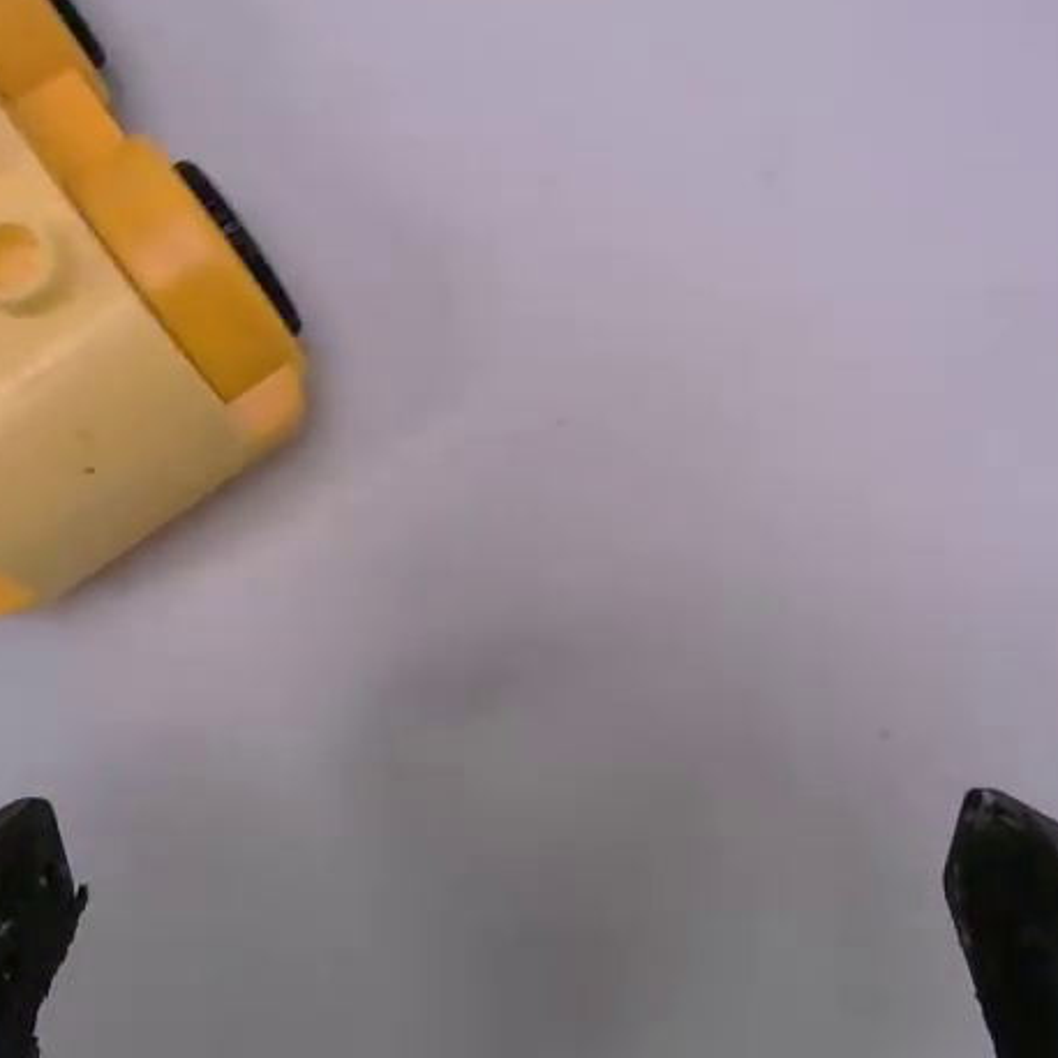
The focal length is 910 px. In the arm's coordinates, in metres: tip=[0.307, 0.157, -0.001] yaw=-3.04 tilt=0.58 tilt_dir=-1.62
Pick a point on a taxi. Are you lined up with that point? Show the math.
Taxi: pixel (42, 412)
Spot straight below the gripper: (486, 783)
Error right in the image ~ -0.050 m
Error up in the image ~ 0.046 m
Image right, in the arm's axes = (cos(yaw), sin(yaw)) = (cos(-3.04), sin(-3.04)) = (-0.995, -0.101)
Image up, in the arm's axes = (-sin(yaw), cos(yaw)) = (0.101, -0.995)
Move = error right * image right + error up * image up = -0.050 * (-0.995, -0.101) + 0.046 * (0.101, -0.995) = (0.054, -0.041) m
New position = tip + move = (0.307, 0.157) + (0.054, -0.041) = (0.361, 0.116) m
Length of the move = sqrt(0.054**2 + (-0.041)**2) = 0.068 m
Lined up (within 0.02 m)? 0.068 >= 0.02, so no
